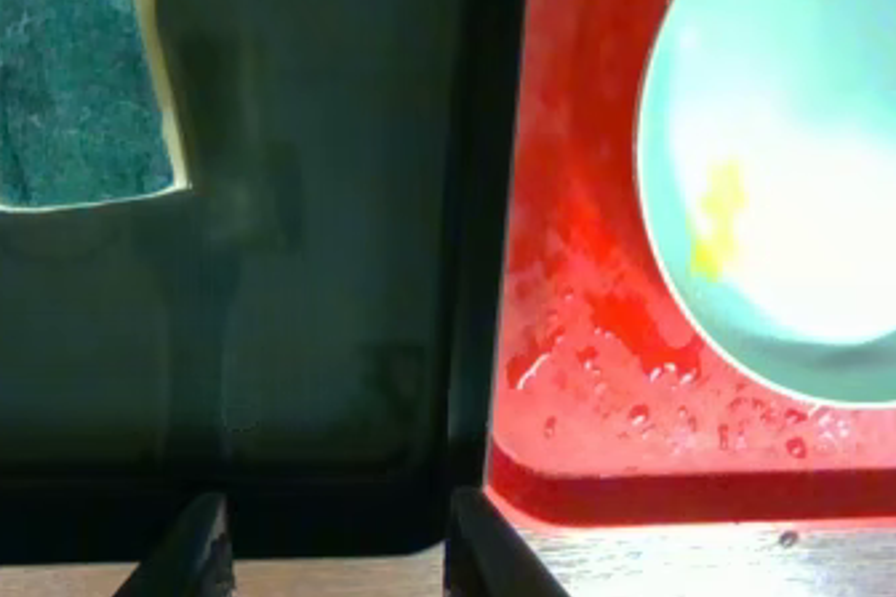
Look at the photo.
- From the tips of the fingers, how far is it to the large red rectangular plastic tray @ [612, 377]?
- The distance from the fingertips to the large red rectangular plastic tray @ [612, 377] is 22.3 cm.
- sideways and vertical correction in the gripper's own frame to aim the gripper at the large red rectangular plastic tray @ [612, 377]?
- To line the gripper up with the large red rectangular plastic tray @ [612, 377] in its own frame, it should move 9.2 cm to the right and 10.4 cm down.
